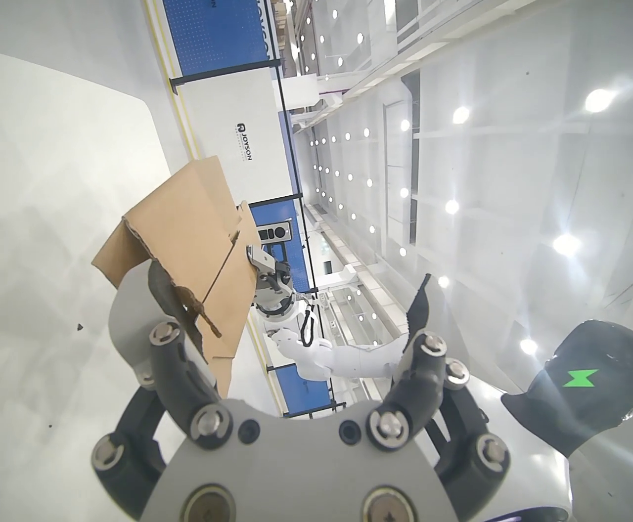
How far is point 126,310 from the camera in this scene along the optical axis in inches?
3.36

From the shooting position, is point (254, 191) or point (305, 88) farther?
point (305, 88)

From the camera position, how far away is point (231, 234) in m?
0.237

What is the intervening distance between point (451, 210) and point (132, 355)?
550.1 cm

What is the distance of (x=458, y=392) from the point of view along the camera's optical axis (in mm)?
72

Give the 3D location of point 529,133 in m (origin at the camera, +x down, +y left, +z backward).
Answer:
(-1.900, -3.261, -3.134)

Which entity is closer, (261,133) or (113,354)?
(113,354)

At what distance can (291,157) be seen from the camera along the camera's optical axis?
2929 millimetres

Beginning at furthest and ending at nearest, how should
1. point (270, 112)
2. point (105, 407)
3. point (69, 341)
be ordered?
point (270, 112)
point (105, 407)
point (69, 341)

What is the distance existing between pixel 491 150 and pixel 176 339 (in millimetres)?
5146

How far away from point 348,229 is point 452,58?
5.056m

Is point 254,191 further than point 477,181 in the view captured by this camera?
No

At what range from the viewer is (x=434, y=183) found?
4.811 metres

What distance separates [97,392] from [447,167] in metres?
5.610

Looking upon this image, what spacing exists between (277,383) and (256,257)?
4.312 meters

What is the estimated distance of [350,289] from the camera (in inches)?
287.12

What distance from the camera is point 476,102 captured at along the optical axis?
3697mm

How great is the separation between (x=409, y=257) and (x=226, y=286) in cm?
644.1

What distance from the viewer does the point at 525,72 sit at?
116.01 inches

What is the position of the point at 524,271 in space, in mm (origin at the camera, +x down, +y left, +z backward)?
(90, -3539, -3581)

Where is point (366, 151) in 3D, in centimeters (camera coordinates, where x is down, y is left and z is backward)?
(-316.7, -178.8, -650.3)

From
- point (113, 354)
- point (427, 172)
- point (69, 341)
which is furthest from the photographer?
point (427, 172)

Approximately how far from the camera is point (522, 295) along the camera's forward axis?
3.678m
